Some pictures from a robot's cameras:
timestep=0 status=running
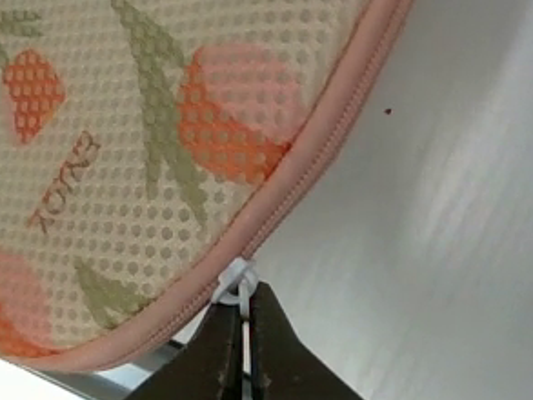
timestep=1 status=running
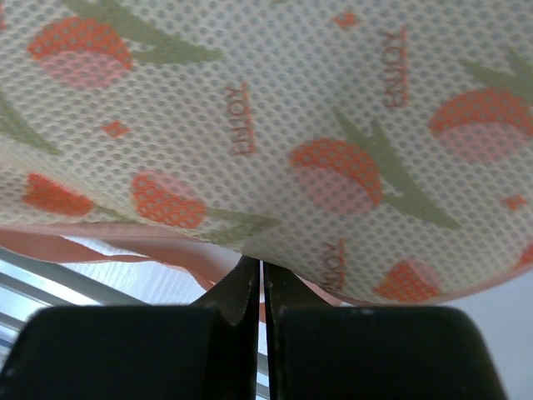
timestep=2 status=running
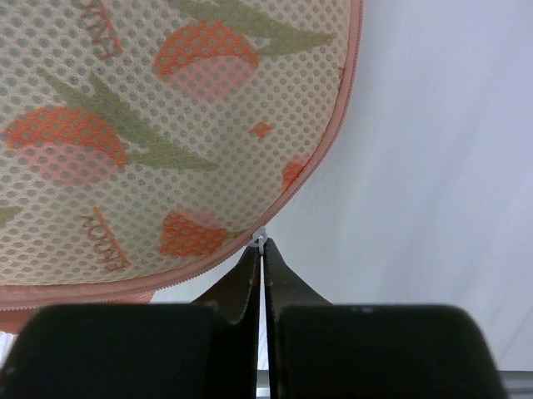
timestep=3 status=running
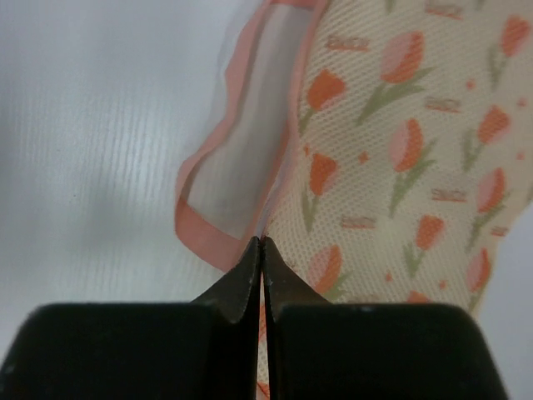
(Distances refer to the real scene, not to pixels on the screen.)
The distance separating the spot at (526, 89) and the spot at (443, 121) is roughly 0.064 m.
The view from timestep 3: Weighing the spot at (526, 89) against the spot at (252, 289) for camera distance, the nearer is the spot at (252, 289).
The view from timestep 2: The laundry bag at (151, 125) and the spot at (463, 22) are 0.170 m apart.
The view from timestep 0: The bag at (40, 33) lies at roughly 0.155 m from the camera.
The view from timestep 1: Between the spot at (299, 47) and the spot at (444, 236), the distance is 0.078 m.
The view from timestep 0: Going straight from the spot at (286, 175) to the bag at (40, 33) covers 0.067 m.
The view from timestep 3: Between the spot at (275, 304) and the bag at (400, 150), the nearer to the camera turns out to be the spot at (275, 304).
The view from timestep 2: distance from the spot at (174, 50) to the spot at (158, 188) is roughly 0.043 m
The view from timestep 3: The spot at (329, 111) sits 0.194 m from the camera.
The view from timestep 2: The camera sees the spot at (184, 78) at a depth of 0.100 m.
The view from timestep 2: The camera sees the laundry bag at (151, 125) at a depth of 0.100 m.
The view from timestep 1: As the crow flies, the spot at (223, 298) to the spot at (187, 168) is 0.043 m.
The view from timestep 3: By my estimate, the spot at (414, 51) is 0.195 m from the camera.
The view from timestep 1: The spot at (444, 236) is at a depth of 0.107 m.
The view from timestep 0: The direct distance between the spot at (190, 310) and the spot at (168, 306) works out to 0.004 m.
